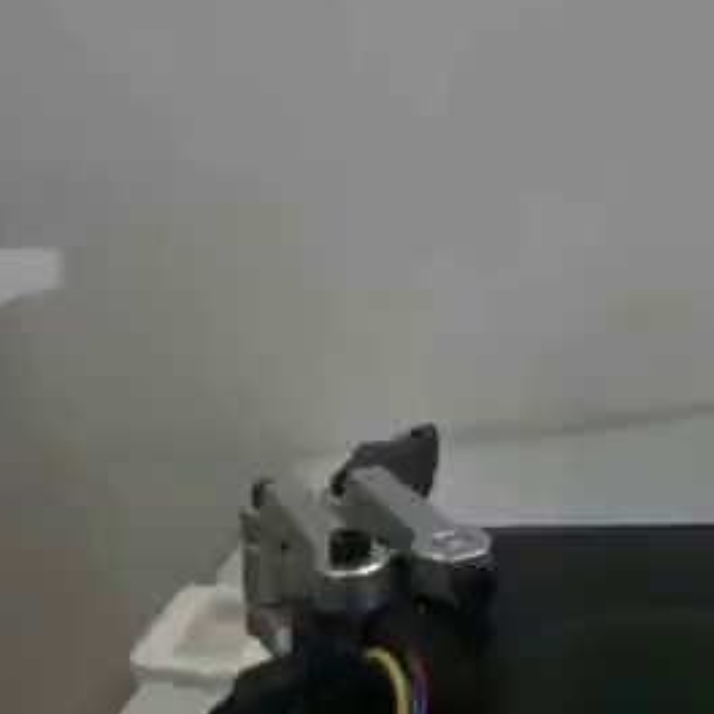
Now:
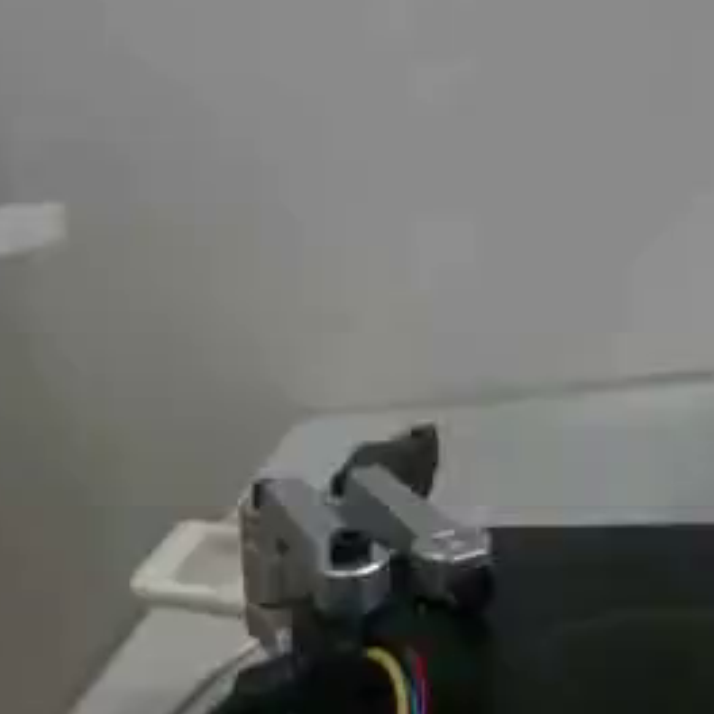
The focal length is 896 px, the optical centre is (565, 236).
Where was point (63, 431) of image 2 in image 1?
[60, 478]
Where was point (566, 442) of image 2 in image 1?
[577, 483]
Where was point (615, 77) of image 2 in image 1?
[620, 109]
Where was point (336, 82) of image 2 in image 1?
[337, 119]
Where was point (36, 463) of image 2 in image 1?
[33, 512]
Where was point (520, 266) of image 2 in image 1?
[526, 302]
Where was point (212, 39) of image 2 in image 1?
[211, 77]
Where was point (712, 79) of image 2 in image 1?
out of view
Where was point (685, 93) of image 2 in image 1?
[691, 124]
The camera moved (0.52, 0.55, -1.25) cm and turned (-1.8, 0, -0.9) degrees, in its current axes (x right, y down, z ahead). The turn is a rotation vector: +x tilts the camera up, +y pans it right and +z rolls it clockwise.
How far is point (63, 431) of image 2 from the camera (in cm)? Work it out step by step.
In image 1: (60, 478)
Lens distortion: small
Without the rotation = (60, 478) rotated by (1.8, 0, 0.9) degrees = (60, 440)
Parallax in y = 440 - 431 = 9 px, too small to triangulate
Depth by eye ≈ 76.6 cm
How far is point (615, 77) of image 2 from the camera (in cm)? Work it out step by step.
In image 1: (620, 109)
Lens distortion: small
Without the rotation = (620, 109) rotated by (1.8, 0, 0.9) degrees = (622, 81)
Parallax in x = 622 - 615 = 7 px, too small to triangulate
Depth by eye ≈ 68.3 cm
